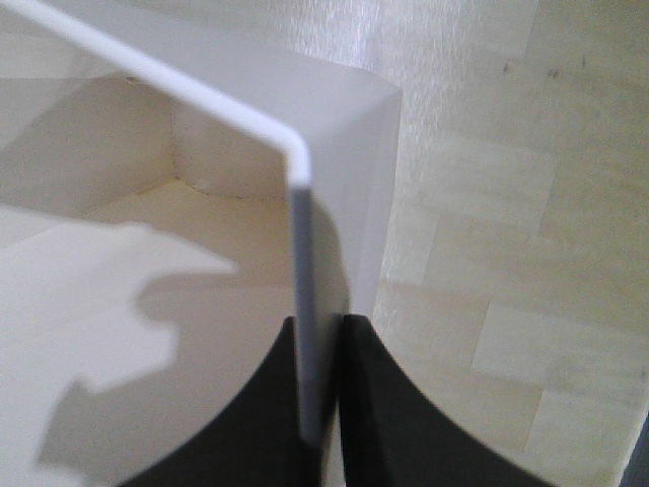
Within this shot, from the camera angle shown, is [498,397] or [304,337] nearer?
[304,337]

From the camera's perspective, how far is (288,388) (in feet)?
0.276

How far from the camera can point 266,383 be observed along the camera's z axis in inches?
3.42

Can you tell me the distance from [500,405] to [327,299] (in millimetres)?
876

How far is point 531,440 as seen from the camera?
915 millimetres

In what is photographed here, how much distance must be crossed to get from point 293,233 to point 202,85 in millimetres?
28

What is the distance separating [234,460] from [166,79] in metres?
0.057

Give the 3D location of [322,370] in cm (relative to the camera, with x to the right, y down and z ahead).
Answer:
(0.0, 2.9, 10.2)

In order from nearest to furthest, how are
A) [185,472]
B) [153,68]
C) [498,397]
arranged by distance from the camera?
[185,472] < [153,68] < [498,397]

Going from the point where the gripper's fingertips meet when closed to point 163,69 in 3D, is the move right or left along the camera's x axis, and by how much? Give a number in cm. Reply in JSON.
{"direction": "left", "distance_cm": 2.6}

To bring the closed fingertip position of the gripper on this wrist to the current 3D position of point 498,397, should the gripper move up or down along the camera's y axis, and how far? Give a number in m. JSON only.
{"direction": "down", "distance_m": 0.257}

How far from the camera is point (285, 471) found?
62mm

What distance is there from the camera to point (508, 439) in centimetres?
101.7

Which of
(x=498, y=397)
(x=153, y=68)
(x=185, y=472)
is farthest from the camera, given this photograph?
(x=498, y=397)

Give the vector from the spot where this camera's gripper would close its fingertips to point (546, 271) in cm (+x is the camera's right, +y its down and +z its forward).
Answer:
(34.2, 3.7, 65.6)

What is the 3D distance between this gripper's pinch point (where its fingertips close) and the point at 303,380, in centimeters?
3.2

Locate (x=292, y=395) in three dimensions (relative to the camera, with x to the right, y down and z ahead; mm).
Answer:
(-5, 28, 83)

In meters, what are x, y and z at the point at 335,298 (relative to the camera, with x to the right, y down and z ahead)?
(0.003, 0.017, 0.117)

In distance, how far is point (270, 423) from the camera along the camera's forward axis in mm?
73

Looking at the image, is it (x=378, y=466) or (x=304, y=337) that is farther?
(x=304, y=337)

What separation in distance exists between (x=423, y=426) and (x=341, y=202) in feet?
0.166

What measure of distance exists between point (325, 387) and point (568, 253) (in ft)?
2.457

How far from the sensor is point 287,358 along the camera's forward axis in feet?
0.312

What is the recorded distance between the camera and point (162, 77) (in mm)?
81

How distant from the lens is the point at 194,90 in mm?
80

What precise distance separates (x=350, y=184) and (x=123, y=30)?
59 mm

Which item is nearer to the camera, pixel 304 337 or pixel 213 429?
pixel 213 429
